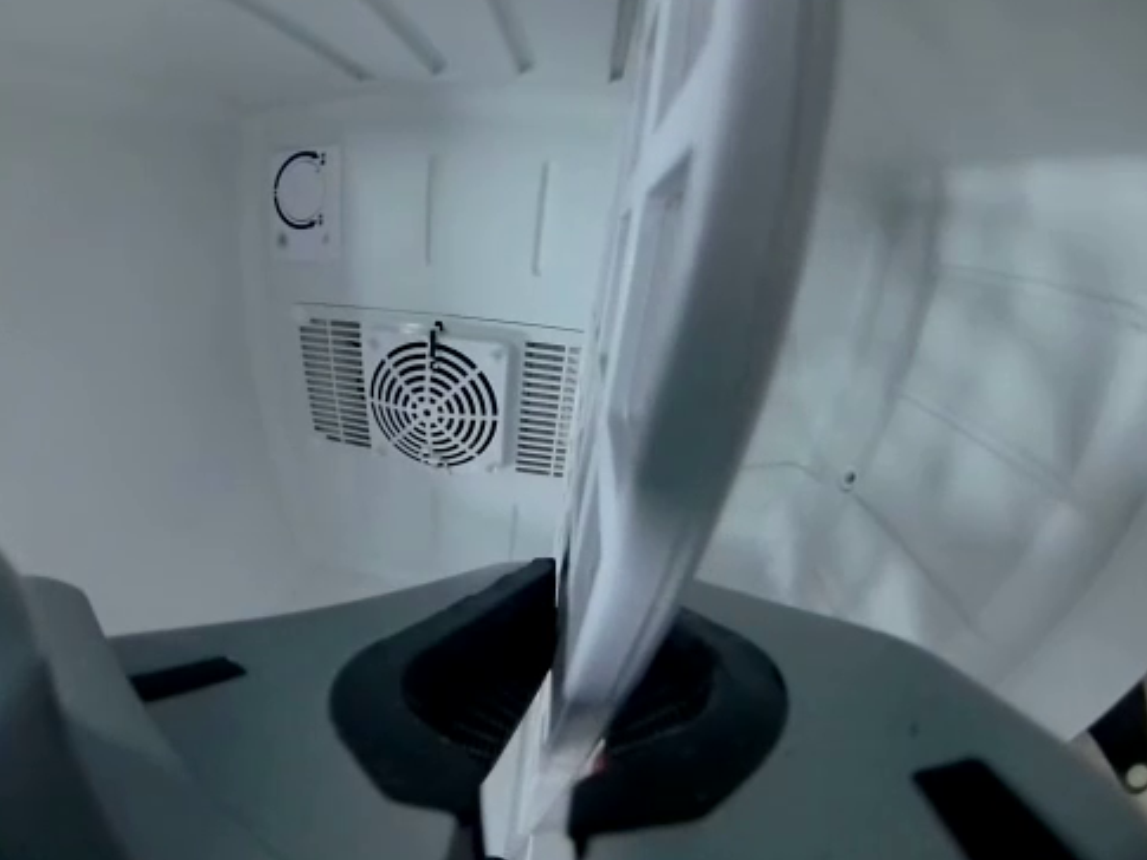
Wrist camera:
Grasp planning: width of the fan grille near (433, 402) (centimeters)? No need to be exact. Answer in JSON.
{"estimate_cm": 8}
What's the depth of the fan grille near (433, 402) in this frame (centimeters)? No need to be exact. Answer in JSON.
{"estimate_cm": 20}
